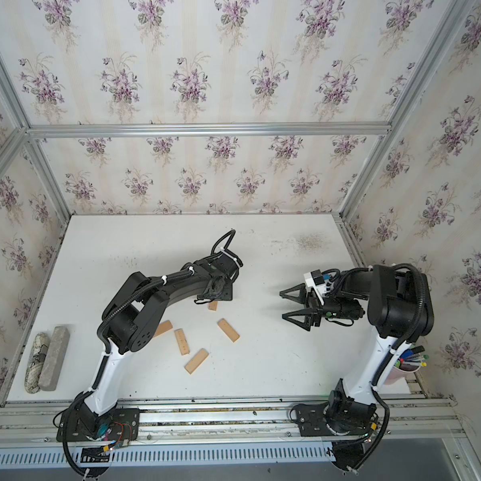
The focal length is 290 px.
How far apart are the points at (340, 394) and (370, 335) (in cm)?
18.6
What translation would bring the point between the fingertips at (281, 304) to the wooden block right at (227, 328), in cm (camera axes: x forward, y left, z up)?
6.8, 14.8, -8.8
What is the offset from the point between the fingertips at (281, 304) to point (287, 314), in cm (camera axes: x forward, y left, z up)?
-5.2, -0.3, -1.5
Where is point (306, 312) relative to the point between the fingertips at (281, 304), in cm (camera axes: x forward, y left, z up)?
-7.5, -4.5, -0.5
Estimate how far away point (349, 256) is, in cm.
110.9
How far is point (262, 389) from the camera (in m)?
0.81
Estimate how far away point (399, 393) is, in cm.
80.0
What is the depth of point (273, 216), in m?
1.26
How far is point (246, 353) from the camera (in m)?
0.86
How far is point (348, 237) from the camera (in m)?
1.20
